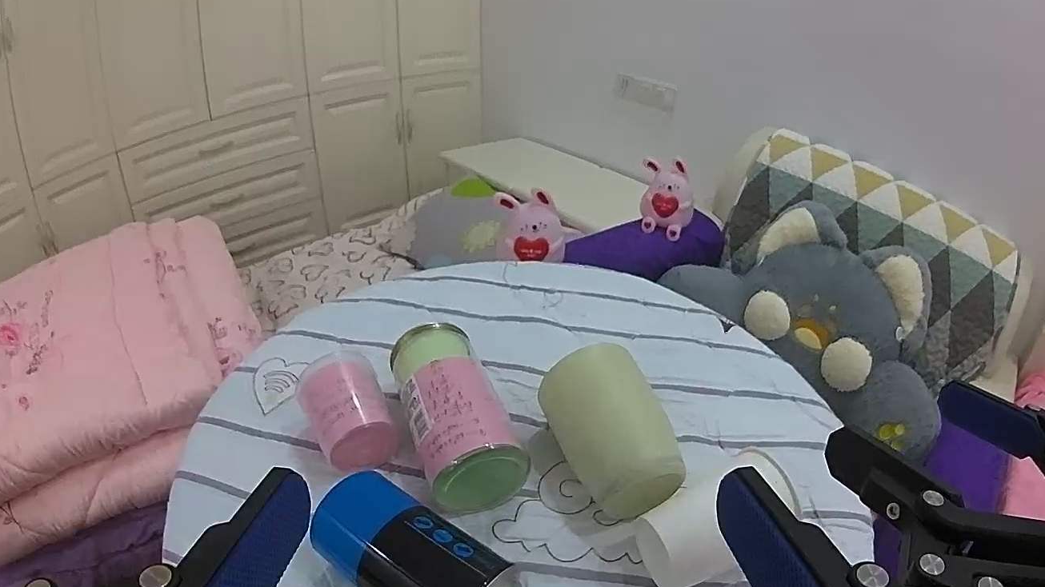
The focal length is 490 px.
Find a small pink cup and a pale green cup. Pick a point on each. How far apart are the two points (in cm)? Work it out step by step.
Small pink cup: pixel (341, 397), depth ≈ 32.0 cm
Pale green cup: pixel (602, 411), depth ≈ 30.6 cm
Gap in the image plane ≈ 17.3 cm
Depth gap = 32.0 − 30.6 = 1.4 cm
Distance = √(gap in the image plane² + depth gap²) = √(17.3² + 1.4²) = 17.4 cm
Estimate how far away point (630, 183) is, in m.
1.508
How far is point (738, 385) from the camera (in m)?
0.405
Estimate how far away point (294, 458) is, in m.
0.336
